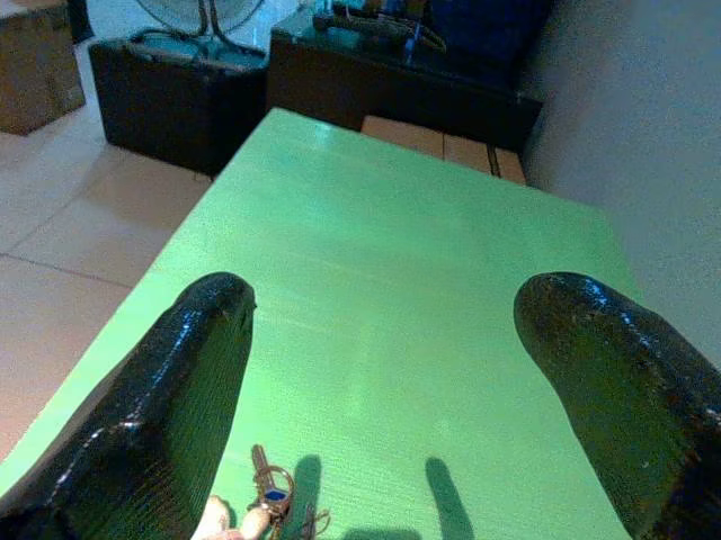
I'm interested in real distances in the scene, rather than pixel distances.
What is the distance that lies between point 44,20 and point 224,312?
5.193ft

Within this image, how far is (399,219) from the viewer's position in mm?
456

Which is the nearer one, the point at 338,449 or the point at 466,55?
the point at 338,449

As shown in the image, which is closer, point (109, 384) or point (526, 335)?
point (109, 384)

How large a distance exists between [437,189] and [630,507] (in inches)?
18.50

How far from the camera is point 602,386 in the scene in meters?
0.077

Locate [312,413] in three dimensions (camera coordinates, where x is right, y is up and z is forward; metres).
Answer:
(-0.030, -0.091, 0.279)

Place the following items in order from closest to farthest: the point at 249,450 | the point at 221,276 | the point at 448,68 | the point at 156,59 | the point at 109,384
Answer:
1. the point at 109,384
2. the point at 221,276
3. the point at 249,450
4. the point at 448,68
5. the point at 156,59

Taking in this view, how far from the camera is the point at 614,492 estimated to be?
3.05 inches

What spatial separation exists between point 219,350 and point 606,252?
1.750 feet

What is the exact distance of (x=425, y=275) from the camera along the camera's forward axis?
0.402m

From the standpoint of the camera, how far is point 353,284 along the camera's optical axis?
371mm

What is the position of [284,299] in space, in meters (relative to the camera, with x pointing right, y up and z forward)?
(-0.058, -0.025, 0.342)

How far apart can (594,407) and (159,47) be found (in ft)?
4.576

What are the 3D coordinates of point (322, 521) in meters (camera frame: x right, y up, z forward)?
(-0.020, -0.133, 0.236)

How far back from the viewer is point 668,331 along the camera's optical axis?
0.073 meters

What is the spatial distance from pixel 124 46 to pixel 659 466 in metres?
1.423

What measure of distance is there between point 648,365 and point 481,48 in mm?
1021

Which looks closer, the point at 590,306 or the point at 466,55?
the point at 590,306

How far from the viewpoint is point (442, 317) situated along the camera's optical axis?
36.9 cm

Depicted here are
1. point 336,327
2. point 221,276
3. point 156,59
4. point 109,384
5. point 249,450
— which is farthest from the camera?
point 156,59

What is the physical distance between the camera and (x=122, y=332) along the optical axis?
290 millimetres

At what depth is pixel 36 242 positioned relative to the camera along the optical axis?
1024 millimetres
